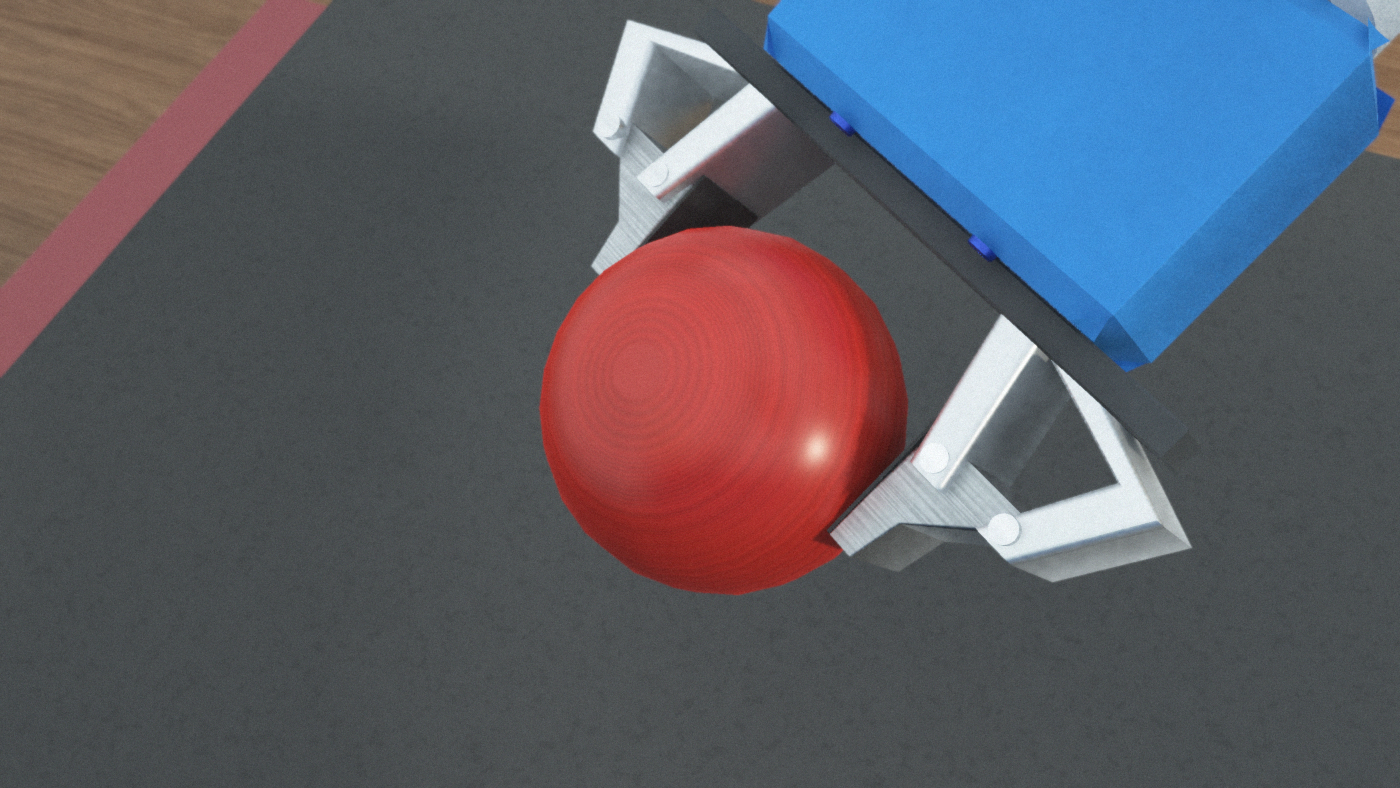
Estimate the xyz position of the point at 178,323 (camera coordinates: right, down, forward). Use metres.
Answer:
(-0.142, -0.019, 0.377)

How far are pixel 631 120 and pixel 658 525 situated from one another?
7.9 centimetres

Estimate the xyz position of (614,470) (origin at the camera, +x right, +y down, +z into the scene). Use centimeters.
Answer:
(-1.3, 1.2, 21.1)

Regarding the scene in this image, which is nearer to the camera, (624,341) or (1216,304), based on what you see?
(624,341)

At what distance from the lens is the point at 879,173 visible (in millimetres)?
228

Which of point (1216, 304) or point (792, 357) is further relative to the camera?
point (1216, 304)

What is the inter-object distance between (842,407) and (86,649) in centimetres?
20.4

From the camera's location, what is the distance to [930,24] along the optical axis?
0.723 feet

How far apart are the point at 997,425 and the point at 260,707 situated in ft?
0.616

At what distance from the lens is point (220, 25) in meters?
1.680

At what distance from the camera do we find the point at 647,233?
9.53 inches

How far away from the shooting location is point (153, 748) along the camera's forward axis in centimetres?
30.4

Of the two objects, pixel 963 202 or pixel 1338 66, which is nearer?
pixel 1338 66

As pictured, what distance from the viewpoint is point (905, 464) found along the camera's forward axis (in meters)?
0.210

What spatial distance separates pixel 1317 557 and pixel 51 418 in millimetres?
319

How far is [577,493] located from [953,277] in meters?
0.196

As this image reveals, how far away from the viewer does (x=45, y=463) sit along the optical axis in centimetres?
34.9

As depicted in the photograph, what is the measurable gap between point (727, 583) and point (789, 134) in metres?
0.079

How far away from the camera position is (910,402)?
14.17 inches

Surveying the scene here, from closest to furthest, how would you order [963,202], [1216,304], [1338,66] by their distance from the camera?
[1338,66] < [963,202] < [1216,304]

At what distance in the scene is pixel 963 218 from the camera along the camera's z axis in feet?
0.703

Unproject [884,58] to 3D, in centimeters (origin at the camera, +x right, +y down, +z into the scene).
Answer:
(3.0, -5.4, 22.3)

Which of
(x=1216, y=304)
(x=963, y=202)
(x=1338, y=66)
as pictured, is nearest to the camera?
(x=1338, y=66)
